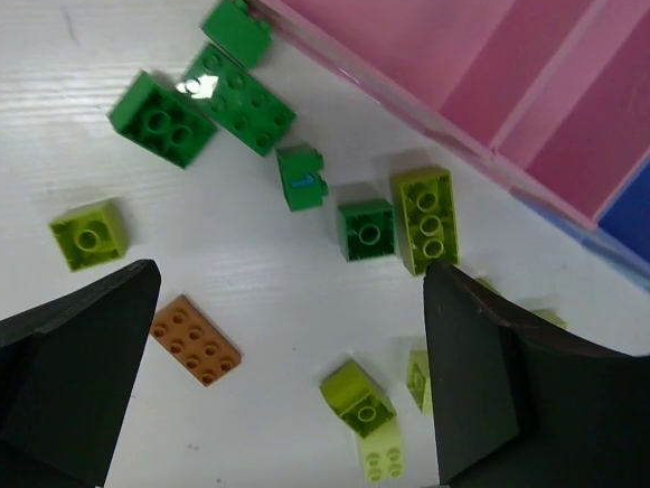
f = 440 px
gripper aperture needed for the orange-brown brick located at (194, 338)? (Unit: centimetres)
3 centimetres.
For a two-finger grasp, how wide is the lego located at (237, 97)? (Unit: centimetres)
3 centimetres.
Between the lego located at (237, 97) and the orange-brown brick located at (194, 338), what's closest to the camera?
The lego.
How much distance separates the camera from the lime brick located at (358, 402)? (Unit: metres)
0.31 metres.
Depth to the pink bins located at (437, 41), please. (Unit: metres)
0.25 metres.
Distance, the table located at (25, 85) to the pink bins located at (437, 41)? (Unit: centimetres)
23 centimetres.
